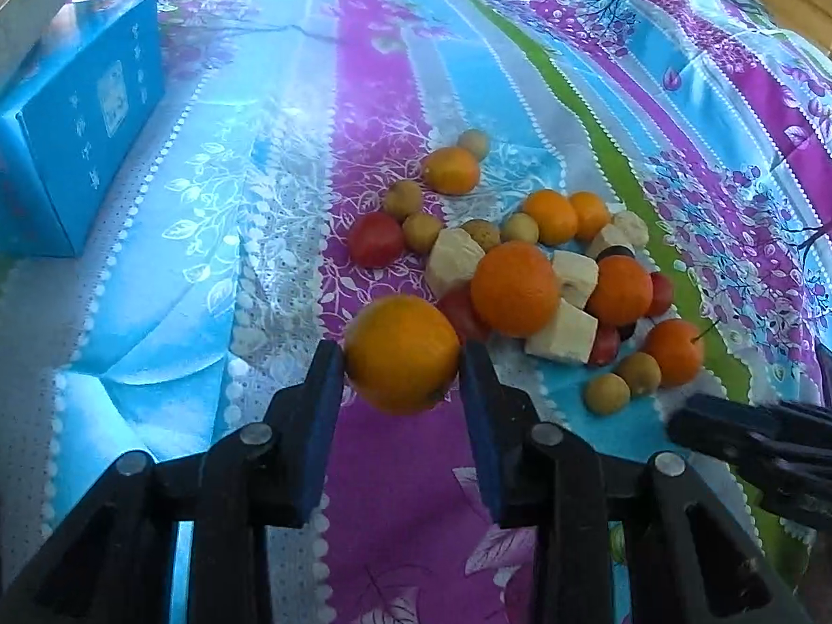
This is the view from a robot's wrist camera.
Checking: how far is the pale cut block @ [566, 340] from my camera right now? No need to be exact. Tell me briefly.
The camera is 18 centimetres from the pale cut block @ [566, 340].
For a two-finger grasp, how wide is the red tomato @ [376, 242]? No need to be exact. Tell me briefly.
Approximately 3 centimetres.
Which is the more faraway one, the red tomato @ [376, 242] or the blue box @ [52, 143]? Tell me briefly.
Looks like the red tomato.
